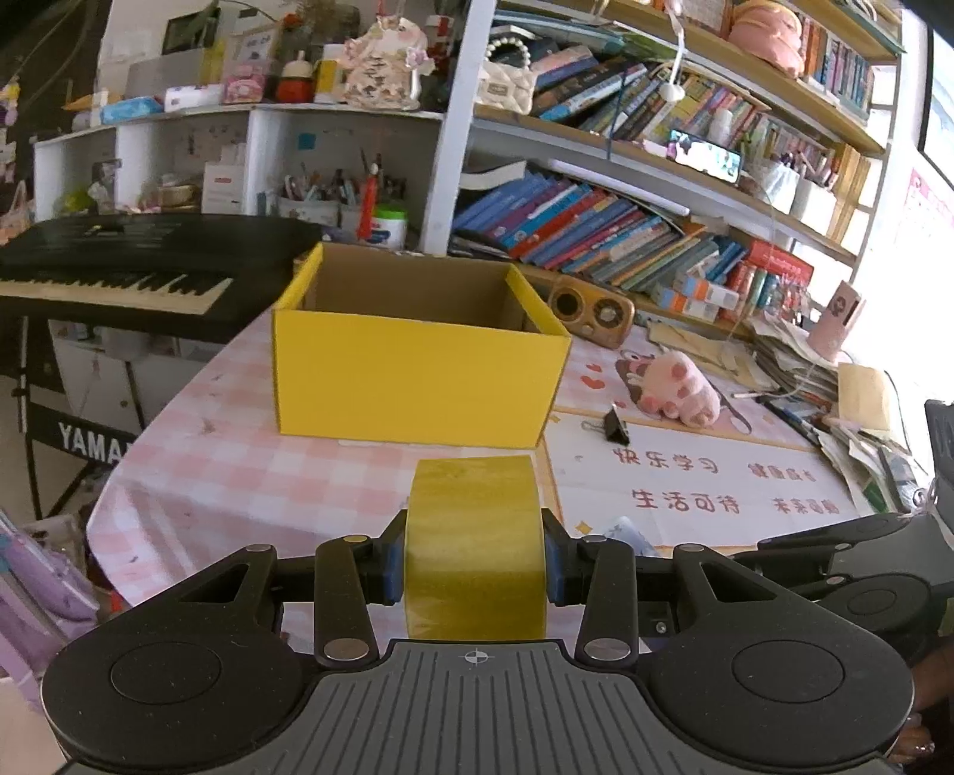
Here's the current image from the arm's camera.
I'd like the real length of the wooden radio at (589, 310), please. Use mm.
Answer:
136 mm.
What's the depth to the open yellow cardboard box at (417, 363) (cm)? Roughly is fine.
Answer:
34 cm.
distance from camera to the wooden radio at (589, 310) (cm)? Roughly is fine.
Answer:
66 cm.
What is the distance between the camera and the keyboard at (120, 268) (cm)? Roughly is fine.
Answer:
56 cm.
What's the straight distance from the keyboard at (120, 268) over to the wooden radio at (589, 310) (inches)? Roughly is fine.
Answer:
32 in.
